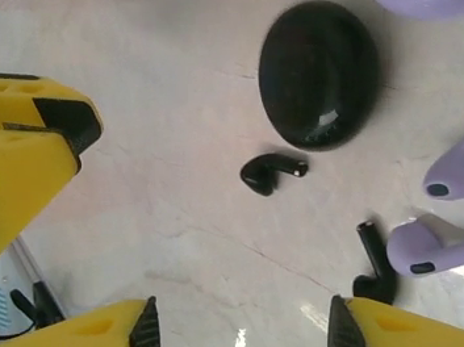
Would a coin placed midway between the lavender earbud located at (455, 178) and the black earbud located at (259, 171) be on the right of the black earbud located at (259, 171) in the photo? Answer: Yes.
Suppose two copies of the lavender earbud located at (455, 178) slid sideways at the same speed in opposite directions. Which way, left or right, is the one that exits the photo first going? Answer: Right.
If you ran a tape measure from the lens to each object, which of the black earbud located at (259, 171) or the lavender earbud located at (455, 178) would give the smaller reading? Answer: The lavender earbud.
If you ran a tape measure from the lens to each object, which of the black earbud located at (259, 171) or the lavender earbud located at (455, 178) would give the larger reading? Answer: The black earbud.
